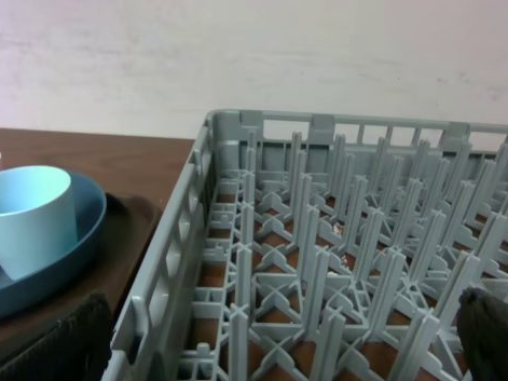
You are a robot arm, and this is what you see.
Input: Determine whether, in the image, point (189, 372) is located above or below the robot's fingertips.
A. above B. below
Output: B. below
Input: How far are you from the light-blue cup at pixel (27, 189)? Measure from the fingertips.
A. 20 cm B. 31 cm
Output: B. 31 cm
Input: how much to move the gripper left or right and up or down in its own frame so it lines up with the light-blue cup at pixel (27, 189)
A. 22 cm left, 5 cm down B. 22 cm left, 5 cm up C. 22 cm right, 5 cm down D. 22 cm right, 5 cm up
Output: A. 22 cm left, 5 cm down
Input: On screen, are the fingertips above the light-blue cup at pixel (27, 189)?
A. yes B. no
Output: B. no
